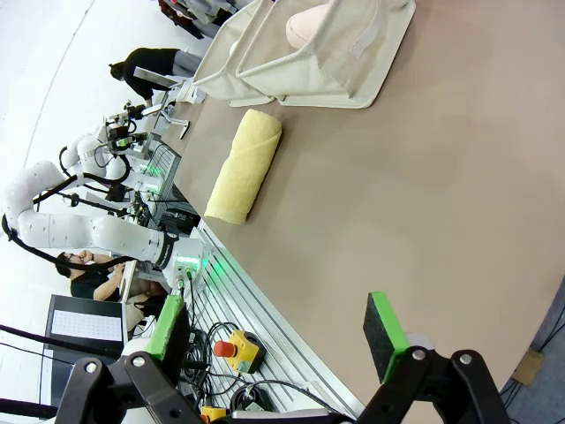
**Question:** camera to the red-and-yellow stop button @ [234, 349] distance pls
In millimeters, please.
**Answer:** 661 millimeters

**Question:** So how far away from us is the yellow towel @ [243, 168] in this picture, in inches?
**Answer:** 22.3 inches

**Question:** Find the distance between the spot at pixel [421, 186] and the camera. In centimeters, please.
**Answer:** 32.8 centimeters

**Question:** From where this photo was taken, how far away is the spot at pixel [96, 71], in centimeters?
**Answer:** 394.4 centimeters

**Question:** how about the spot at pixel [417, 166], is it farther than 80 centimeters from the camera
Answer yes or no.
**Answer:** no

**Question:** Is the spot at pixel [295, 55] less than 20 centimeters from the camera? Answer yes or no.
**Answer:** no

